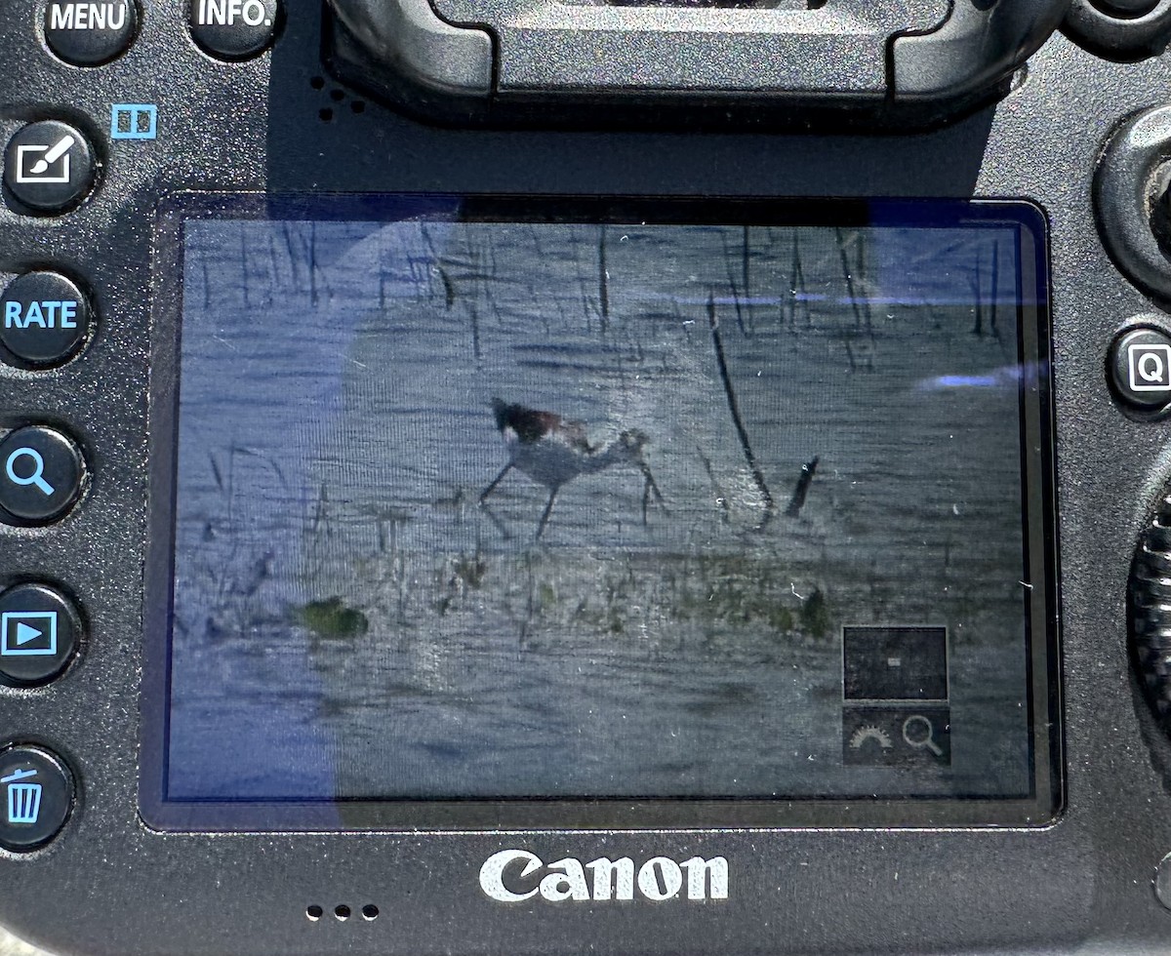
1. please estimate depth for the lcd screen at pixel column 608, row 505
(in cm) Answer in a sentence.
In this image, the depth of the lcd screen at pixel column 608, row 505 is roughly 14.6 cm.
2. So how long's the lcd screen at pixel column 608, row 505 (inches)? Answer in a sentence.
At full length, the lcd screen at pixel column 608, row 505 measures close to 2.6 in.
